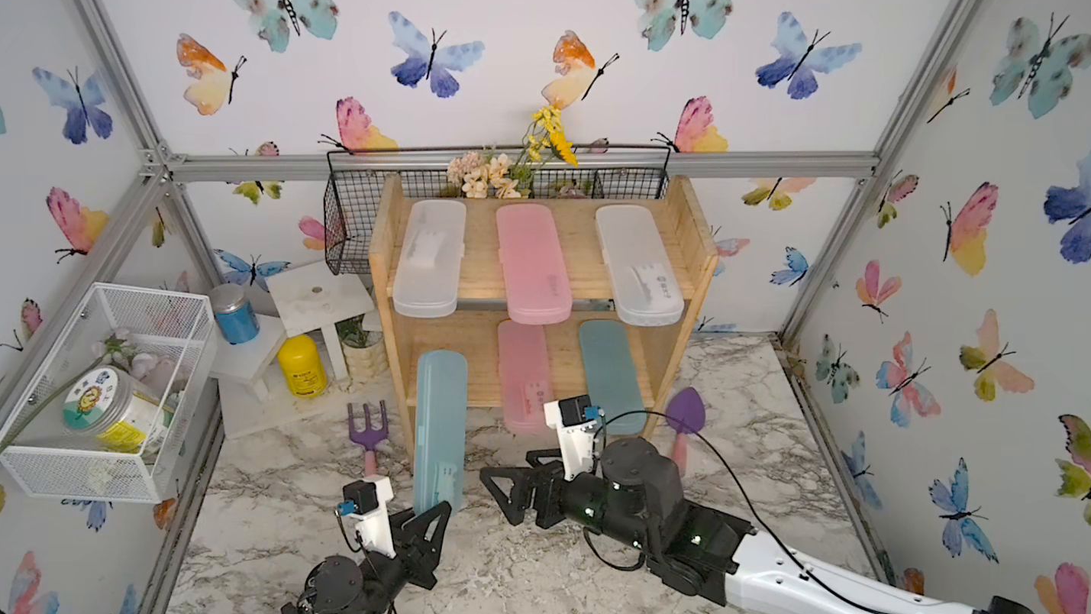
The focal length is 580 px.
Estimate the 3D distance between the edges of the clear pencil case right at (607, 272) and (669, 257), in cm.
7.8
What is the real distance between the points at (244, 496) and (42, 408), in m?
0.40
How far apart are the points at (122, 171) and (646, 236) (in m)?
0.81
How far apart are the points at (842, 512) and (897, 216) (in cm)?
50.3
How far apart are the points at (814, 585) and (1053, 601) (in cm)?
43.3
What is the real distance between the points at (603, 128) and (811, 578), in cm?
74.8
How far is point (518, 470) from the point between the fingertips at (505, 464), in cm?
9.7
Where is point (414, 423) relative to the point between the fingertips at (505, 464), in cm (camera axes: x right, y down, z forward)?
-11.5, -5.2, 0.0
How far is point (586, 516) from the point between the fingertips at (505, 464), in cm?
13.7
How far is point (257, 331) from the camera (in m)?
1.02
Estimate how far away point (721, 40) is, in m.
0.83
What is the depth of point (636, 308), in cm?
65.7
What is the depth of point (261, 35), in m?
0.83
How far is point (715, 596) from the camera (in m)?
0.55
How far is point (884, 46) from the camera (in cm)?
83.8
